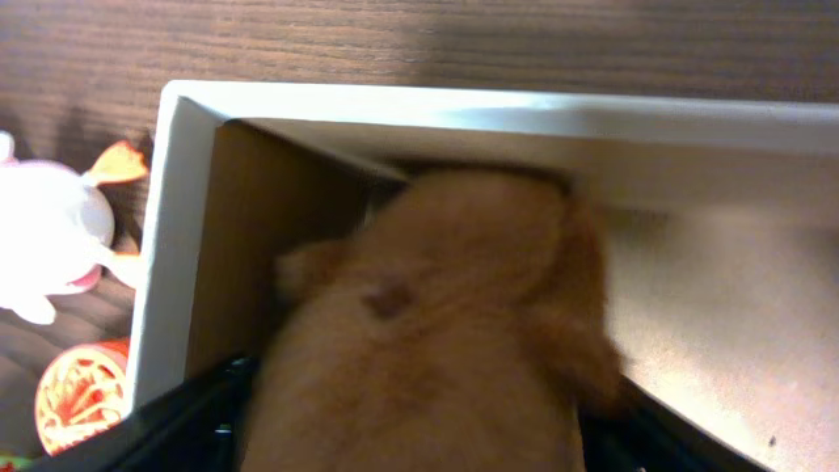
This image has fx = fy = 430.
TCP to the pale pink toy located at <57, 215> along tool axis: 3.2 inches.
lateral correction for the pale pink toy located at <57, 215>: Left.
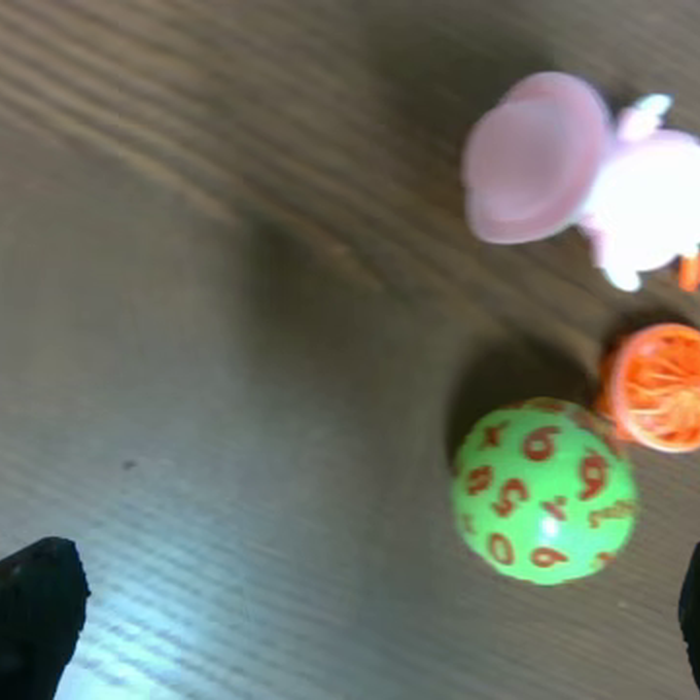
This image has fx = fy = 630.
TCP to the green ball along tool axis: 3.5 inches.
lateral correction for the green ball: Right.
